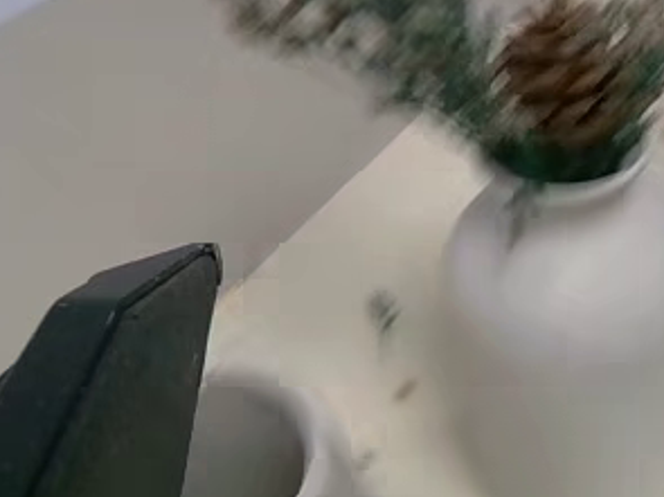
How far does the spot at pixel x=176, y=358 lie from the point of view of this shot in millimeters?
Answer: 91
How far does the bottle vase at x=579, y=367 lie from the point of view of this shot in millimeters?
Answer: 236
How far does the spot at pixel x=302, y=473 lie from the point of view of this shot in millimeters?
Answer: 177
